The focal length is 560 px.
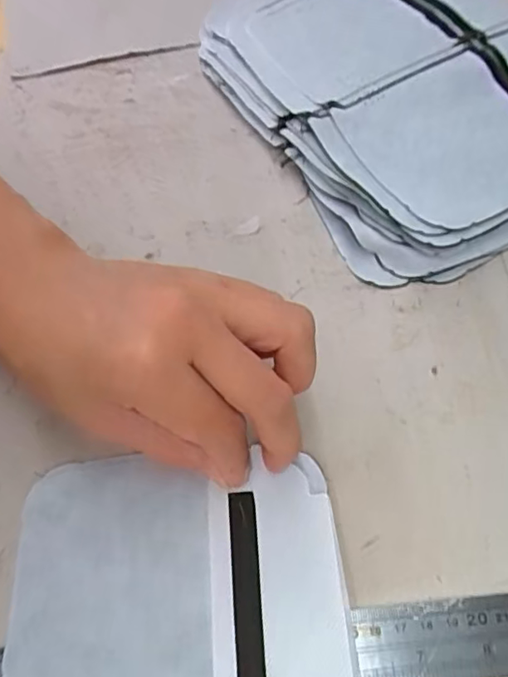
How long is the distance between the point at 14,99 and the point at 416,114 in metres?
0.24

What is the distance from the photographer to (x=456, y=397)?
0.25 meters

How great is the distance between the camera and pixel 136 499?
0.24 metres

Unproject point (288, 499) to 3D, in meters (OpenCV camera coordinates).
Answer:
(0.015, 0.069, 0.237)

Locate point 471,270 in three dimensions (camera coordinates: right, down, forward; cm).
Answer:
(11.0, -3.4, 28.1)

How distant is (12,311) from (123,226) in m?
0.12

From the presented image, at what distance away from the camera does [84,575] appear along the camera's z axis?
0.749 ft

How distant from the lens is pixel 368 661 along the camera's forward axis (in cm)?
20.5

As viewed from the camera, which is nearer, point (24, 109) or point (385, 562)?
point (385, 562)

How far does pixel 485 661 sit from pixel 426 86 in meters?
0.28

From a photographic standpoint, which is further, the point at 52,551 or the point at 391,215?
the point at 391,215

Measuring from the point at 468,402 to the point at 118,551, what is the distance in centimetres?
16.7

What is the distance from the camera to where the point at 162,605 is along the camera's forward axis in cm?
22.0

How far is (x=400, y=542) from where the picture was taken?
0.23m

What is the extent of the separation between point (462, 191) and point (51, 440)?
228 mm

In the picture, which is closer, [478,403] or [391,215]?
[478,403]

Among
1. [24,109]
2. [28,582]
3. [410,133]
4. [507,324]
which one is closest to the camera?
[28,582]

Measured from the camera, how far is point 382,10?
34.1cm

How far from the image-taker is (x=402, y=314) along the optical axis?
27.5 cm

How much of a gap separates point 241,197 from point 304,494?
165 mm

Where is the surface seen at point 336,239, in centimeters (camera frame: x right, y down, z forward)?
(4.4, -5.2, 29.6)

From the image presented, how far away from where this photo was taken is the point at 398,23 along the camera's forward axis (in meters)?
0.33

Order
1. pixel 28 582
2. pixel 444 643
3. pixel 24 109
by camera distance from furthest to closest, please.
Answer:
1. pixel 24 109
2. pixel 28 582
3. pixel 444 643
